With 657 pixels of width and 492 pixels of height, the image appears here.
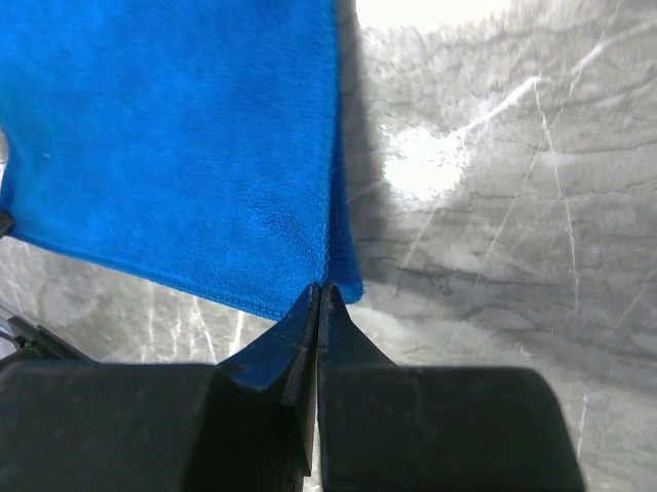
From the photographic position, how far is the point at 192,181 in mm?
185

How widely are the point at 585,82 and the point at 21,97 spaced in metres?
0.308

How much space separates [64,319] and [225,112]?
1.278ft

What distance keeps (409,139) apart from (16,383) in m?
0.119

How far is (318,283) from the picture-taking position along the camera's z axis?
0.156 m

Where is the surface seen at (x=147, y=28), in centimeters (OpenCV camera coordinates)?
(-7.9, -9.0, 16.6)

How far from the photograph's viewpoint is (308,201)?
151 mm

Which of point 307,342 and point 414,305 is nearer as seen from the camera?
point 307,342

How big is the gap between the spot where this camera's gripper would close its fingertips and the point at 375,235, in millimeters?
30

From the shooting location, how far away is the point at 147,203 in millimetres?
211

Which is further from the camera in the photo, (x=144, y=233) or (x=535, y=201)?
(x=144, y=233)

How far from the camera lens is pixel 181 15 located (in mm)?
156

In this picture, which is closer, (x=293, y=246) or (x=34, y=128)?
(x=293, y=246)

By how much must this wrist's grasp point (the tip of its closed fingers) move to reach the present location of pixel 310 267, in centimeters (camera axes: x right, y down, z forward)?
(-0.5, -0.9, 1.0)

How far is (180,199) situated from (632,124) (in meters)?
0.177

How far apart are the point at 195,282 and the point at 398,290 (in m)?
0.107

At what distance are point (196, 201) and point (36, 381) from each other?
6.40 inches

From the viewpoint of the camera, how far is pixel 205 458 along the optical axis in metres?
0.033

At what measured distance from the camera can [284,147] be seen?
150 mm

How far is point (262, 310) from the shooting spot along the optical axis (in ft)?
0.601

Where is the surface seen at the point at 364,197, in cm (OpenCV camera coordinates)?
(1.0, -1.7, 14.9)

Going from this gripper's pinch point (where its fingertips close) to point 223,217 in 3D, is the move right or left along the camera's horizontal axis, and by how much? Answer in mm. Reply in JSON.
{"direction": "left", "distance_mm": 45}

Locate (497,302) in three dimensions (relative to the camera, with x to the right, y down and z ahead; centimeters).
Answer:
(5.4, 2.0, 13.6)

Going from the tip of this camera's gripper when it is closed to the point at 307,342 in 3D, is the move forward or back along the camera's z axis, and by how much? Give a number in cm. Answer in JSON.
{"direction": "back", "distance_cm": 5.8}

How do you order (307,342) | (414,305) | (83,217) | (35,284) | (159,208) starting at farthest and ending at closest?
(35,284)
(83,217)
(159,208)
(414,305)
(307,342)

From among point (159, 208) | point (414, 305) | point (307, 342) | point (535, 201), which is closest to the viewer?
point (307, 342)

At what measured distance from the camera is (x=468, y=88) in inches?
4.51
